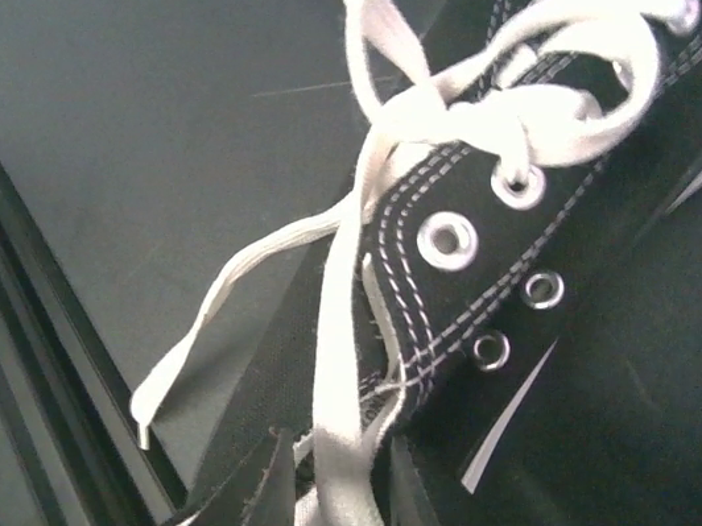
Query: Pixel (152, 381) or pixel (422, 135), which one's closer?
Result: pixel (422, 135)
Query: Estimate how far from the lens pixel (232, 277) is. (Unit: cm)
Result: 17.7
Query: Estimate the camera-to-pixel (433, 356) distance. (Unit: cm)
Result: 9.0
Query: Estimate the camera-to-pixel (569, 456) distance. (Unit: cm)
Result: 12.6
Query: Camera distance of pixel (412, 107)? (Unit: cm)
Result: 10.2
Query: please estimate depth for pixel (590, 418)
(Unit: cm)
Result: 12.7
